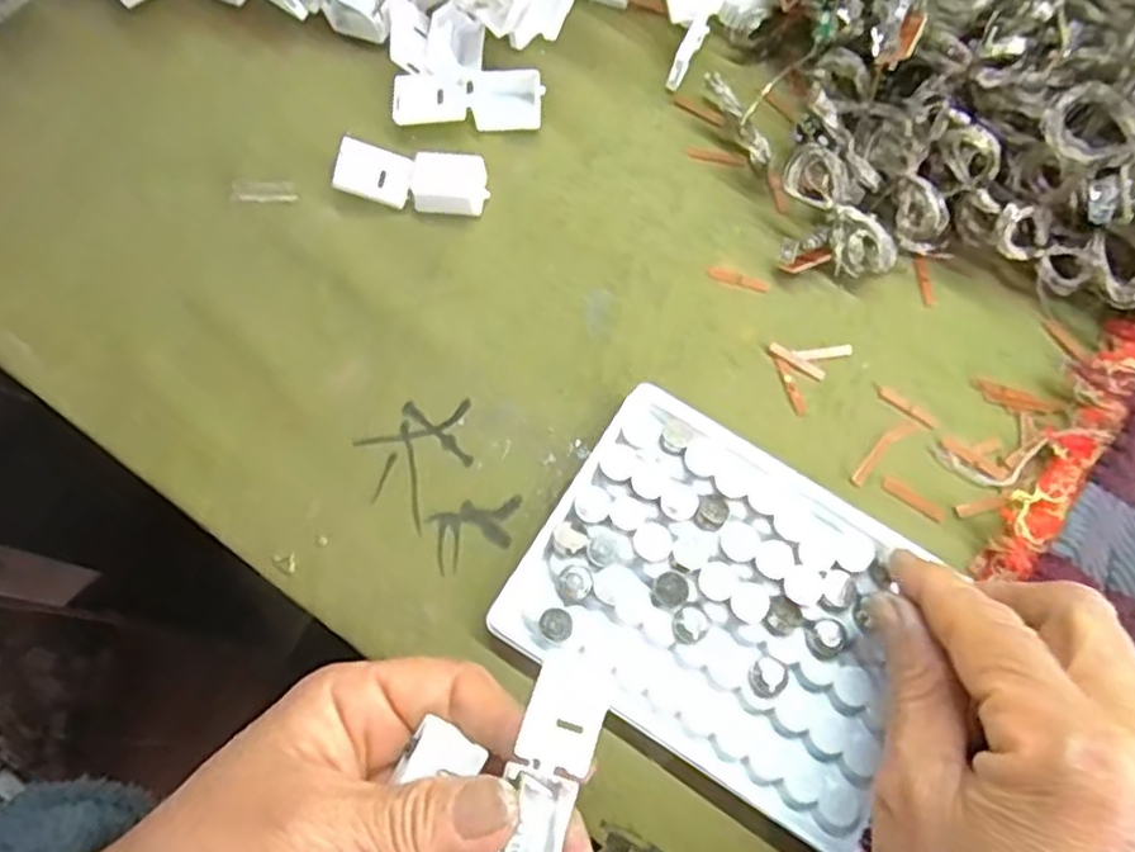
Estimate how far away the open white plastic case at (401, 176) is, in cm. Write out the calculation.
Edges: (332, 170), (490, 194)
Real size ≈ 5.9 cm
Apparent size = √((490 − 332)² + (194 − 170)²) = 160 px
Focal length ≈ 830 px
Depth = focal length × real size / apparent size = 830 × 5.9 / 160 = 30.6 cm
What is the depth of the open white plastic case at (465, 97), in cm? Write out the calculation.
Edges: (391, 104), (543, 98)
Real size ≈ 5.8 cm
Apparent size = √((543 − 391)² + (104 − 98)²) = 152 px
Depth = focal length × real size / apparent size = 830 × 5.8 / 152 = 31.7 cm
